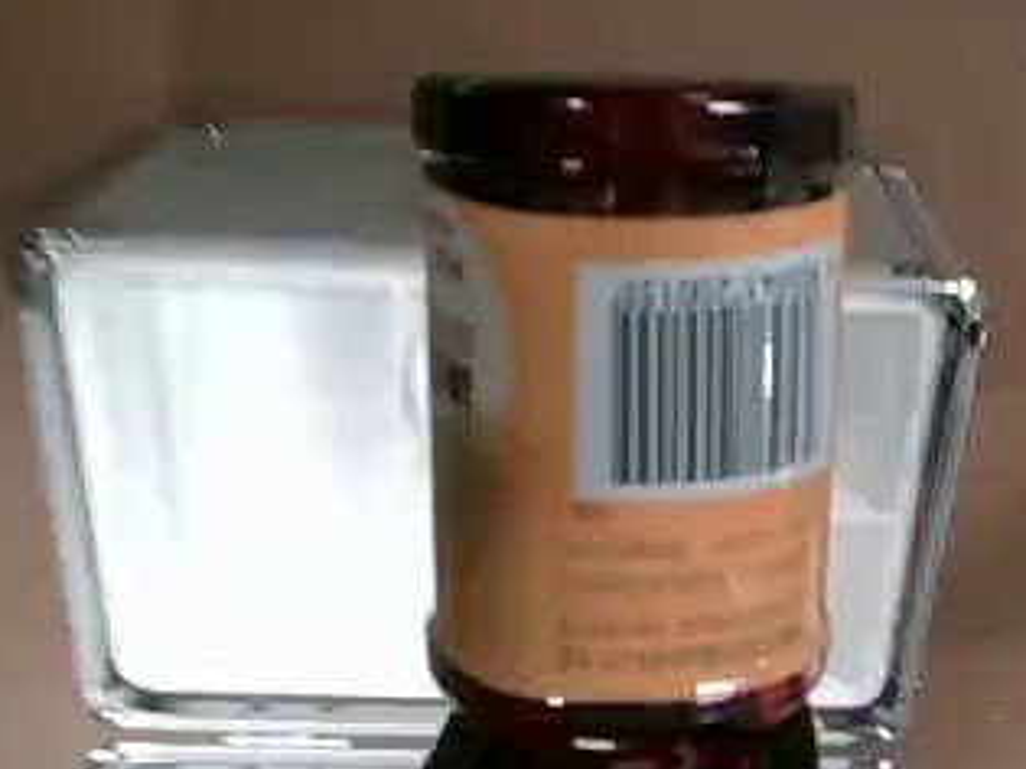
Q1. Picture-wise, does getting the brown bottle to the orange label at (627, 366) require moving it down or up?
A1. down

Q2. Is a gripper opening of 2 centimetres too small to fit around the orange label?
A2. yes

